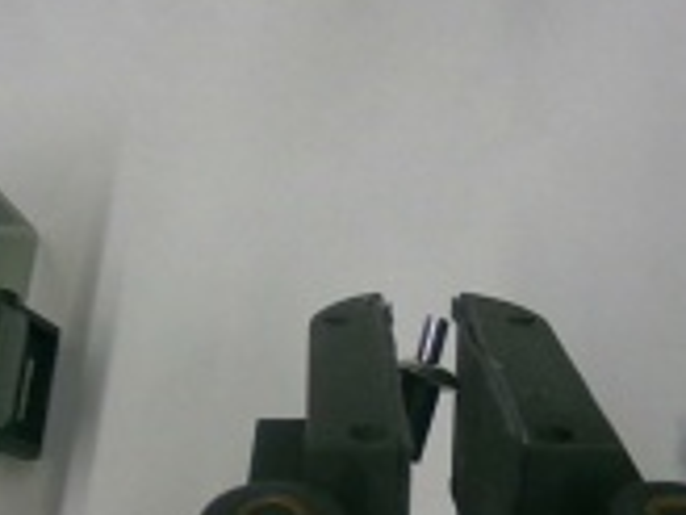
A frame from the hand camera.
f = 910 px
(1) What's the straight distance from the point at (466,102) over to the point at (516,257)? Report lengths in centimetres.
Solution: 3.8 cm
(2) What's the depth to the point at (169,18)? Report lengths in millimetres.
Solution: 219 mm
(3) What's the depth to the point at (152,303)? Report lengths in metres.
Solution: 0.190 m
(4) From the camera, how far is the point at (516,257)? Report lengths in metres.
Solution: 0.184 m
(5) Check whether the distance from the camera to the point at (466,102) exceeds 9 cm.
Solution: Yes
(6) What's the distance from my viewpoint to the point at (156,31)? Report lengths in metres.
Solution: 0.218 m
